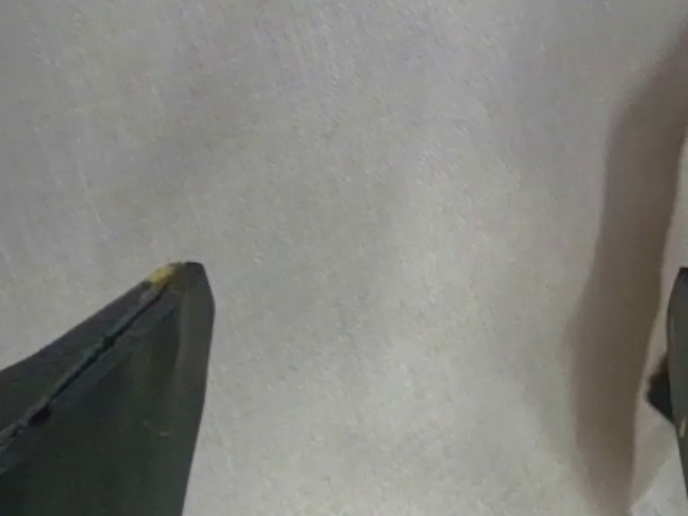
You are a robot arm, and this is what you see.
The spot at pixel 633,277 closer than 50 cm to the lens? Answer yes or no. Yes
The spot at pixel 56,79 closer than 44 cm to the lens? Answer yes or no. Yes
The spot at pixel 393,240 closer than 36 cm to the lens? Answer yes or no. Yes
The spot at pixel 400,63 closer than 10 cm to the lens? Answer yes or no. No
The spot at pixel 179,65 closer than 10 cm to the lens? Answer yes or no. No
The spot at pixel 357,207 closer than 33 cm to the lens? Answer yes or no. Yes
